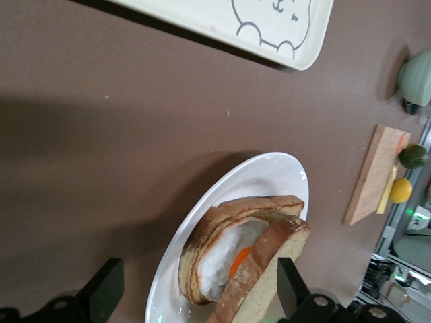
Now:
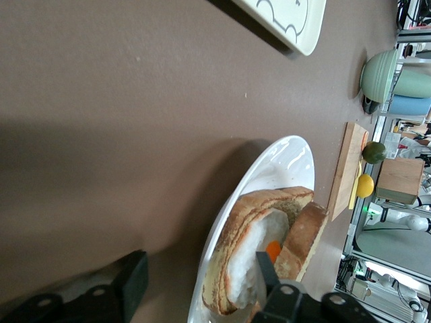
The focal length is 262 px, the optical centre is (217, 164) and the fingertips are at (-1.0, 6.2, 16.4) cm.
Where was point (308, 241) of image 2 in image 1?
[268, 254]
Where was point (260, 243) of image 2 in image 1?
[233, 248]
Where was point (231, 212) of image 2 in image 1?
[205, 219]
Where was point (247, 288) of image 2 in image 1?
[218, 285]
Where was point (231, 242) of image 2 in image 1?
[201, 245]
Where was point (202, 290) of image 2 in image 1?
[178, 281]
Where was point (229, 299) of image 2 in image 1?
[201, 292]
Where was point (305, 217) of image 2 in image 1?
[271, 231]
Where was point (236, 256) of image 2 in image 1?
[206, 258]
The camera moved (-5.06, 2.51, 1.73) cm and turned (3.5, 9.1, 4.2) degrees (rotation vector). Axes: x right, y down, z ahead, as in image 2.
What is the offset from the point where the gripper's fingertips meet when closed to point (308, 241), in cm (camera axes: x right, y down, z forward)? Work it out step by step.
Match in image 1: (268, 254)
Lens distortion: small
Corrected for the turn = (268, 254) rotated by (-3.5, -9.1, -4.2) degrees = (233, 268)
Disparity in x = 233 - 308 = -75 px
Pixels from centre = 233 - 217 = 16 px
Depth = (focal length * move right - pixels from centre * move ahead) / disparity = (262 * (-5.06) - 16 * 1.73) / (-75) = (-1325.72 - 27.68) / (-75) = -1353.4 / (-75) = 18.0 cm
Right of the camera = (x - centre x) * depth / focal length = (308 - 217) * 18.0 / 262 = 6.3 cm
Down from the camera = (y - centre y) * depth / focal length = (241 - 164) * 18.0 / 262 = 5.3 cm
From the fingertips = (right, down, depth) - fingertips = (6.3, 5.3, 18.0) - (-1.0, 6.2, 16.4) = (7.3, -0.9, 1.6) cm
Would the fingertips close on that exact spot? no
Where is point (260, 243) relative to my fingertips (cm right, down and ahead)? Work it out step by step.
Match in image 1: (233, 248)
Lens distortion: small
Corrected for the turn = (233, 248) rotated by (-3.5, -9.1, -4.2) degrees = (198, 266)
Disparity in x = 198 - 260 = -62 px
Pixels from centre = 198 - 217 = -19 px
Depth = (focal length * move right - pixels from centre * move ahead) / disparity = (262 * (-5.06) - (-19) * 1.73) / (-62) = (-1325.72 - (-32.87)) / (-62) = -1292.85 / (-62) = 20.9 cm
Right of the camera = (x - centre x) * depth / focal length = (260 - 217) * 20.9 / 262 = 3.4 cm
Down from the camera = (y - centre y) * depth / focal length = (243 - 164) * 20.9 / 262 = 6.3 cm
From the fingertips = (right, down, depth) - fingertips = (3.4, 6.3, 20.9) - (-1.0, 6.2, 16.4) = (4.4, 0.1, 4.5) cm
Would the fingertips close on that exact spot? no
